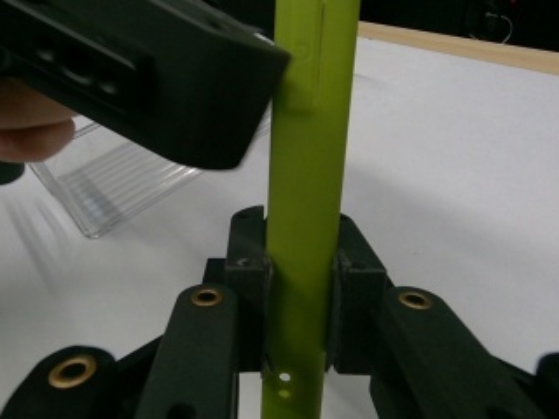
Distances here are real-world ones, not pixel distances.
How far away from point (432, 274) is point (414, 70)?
24.0 cm

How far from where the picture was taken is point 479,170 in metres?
0.259

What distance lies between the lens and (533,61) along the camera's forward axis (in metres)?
0.397

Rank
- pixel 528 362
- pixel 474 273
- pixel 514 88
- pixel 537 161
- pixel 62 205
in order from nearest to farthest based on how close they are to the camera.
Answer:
pixel 528 362 → pixel 474 273 → pixel 537 161 → pixel 62 205 → pixel 514 88

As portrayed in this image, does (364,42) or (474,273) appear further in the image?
(364,42)

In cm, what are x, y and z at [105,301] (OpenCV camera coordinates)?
(-10.2, 5.4, 21.4)

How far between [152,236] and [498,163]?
0.235m

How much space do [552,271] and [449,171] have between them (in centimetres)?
8.7

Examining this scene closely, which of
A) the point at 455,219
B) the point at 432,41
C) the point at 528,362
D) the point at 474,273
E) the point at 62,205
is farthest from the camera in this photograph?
the point at 432,41

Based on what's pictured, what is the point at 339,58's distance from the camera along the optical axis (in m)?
0.070

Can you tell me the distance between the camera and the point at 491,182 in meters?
0.250

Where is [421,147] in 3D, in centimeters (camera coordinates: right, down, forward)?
(10.3, -4.5, 28.4)

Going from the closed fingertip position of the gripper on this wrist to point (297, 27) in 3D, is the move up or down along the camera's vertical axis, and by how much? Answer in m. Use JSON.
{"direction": "up", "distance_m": 0.039}

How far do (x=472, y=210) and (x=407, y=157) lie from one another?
0.201ft

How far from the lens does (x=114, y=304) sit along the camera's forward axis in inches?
8.35

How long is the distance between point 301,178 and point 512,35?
1.684m

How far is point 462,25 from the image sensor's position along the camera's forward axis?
4.011 ft

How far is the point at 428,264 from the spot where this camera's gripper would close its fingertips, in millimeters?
127

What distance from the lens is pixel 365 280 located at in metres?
0.074

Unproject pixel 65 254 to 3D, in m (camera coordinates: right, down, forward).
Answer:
(-0.145, 0.030, 0.246)

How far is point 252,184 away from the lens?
27.5 cm

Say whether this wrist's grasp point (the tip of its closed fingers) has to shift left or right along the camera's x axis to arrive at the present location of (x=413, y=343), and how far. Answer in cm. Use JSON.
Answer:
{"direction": "right", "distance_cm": 1.9}

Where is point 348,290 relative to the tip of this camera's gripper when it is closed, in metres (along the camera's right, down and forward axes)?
(0.013, 0.009, -0.039)

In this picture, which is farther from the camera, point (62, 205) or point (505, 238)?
point (62, 205)

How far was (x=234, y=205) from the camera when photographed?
0.858 ft

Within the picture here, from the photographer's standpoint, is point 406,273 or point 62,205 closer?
point 406,273

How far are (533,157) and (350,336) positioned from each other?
24.9cm
